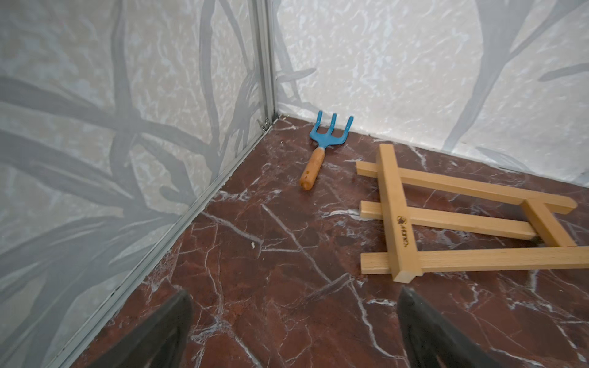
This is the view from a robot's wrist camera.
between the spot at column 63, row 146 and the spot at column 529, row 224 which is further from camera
The spot at column 529, row 224.
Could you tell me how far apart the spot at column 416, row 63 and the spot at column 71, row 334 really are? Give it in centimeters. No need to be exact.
60 cm.
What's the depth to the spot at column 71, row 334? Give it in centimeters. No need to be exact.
25 cm.
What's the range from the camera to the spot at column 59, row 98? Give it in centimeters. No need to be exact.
19 cm.
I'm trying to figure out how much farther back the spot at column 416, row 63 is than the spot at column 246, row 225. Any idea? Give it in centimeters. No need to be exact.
6 cm.
